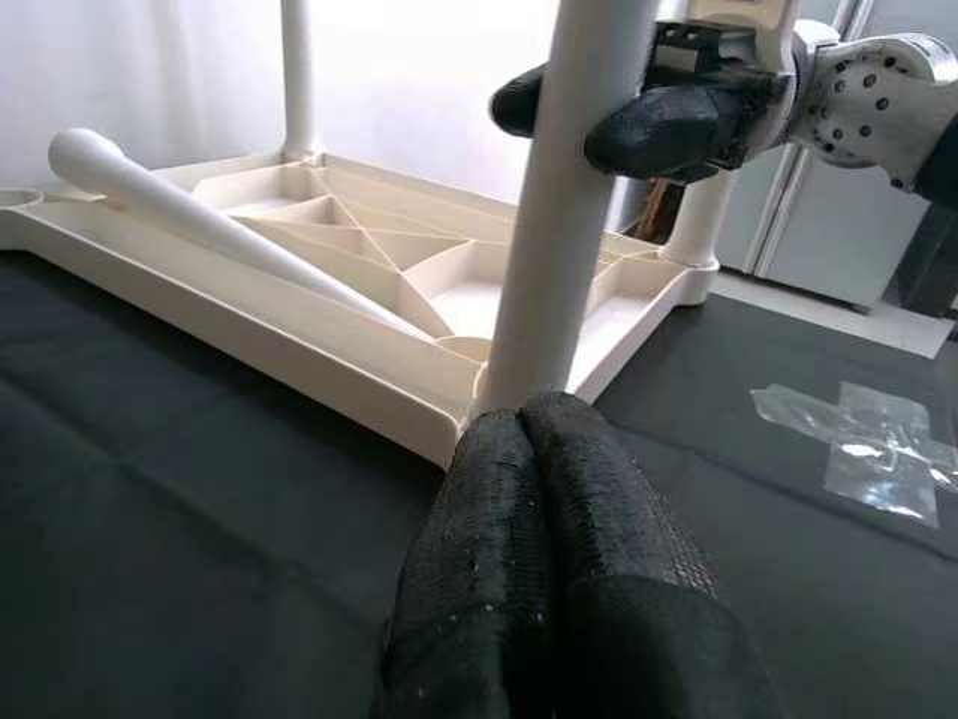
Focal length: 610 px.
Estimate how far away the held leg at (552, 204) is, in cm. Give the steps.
Physical size ≈ 3.1 cm
Edges: (521, 197), (604, 216)
Size in the image = sqrt((604 - 521)^2 + (216 - 197)^2) = 85 px
Depth = focal length * physical size / size in the image = 610 * 3.1 / 85 = 22.2 cm
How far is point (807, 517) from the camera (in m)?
0.341
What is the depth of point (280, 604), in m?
0.248
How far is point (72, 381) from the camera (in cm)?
34.8
